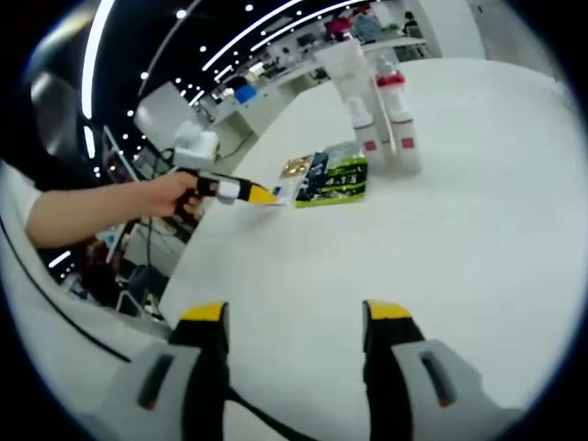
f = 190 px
the spot at (403, 163) / the spot at (427, 274) distance (millimetres): 144
the spot at (408, 273) depth from viewpoint (millimetres): 157
lens-to-spot at (403, 163) distance (millimetres): 214
the spot at (228, 78) vs the spot at (231, 245) nearer: spot at (231, 245)
